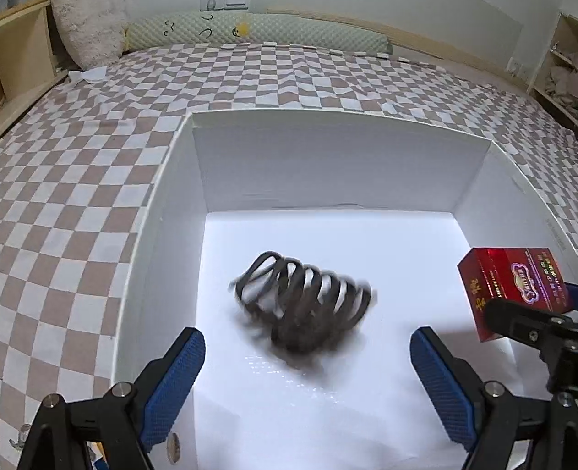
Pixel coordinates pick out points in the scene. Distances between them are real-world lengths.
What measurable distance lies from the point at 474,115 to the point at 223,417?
0.794 m

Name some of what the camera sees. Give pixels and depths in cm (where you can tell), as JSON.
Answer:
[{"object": "checkered bedspread", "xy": [55, 215]}, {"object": "pillow", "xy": [88, 28]}, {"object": "white open box", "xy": [339, 160], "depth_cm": 25.5}]

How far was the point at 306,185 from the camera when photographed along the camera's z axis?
0.276 metres

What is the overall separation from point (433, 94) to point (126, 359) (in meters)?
0.803

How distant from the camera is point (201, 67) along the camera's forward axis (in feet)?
1.896

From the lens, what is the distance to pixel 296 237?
0.274 m

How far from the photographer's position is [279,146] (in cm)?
23.9

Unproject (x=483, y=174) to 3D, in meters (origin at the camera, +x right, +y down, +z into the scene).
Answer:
(0.217, -0.073, 0.257)

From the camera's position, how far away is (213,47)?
0.674 m

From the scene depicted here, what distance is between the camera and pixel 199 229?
255mm

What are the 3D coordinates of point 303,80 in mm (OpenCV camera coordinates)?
(27, -332, 538)

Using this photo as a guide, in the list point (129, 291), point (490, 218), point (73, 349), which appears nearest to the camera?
point (129, 291)

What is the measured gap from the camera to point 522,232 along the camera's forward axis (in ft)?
0.672

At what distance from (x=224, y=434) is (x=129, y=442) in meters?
0.145

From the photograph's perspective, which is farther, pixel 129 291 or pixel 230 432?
pixel 230 432

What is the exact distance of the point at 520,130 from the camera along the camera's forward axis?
1.928ft

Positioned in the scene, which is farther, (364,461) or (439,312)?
(439,312)

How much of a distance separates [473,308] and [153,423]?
169 millimetres
